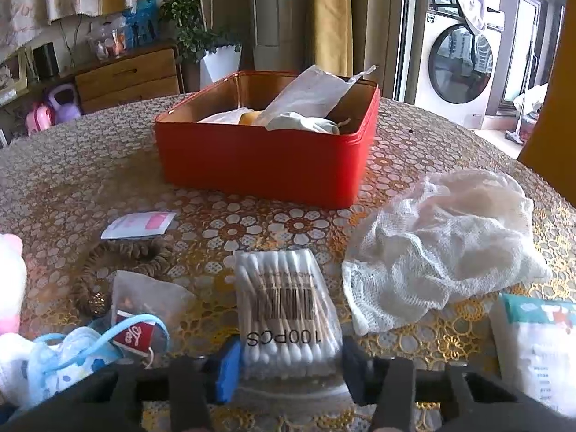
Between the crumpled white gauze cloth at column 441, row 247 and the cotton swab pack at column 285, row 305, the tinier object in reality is the cotton swab pack.
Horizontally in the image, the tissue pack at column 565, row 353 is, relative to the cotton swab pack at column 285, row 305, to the right.
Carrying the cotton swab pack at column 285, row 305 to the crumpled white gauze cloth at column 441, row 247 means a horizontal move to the right in the frame.
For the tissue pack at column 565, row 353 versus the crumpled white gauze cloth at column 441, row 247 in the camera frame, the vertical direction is down.
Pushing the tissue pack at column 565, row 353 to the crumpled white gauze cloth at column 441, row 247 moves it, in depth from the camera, farther
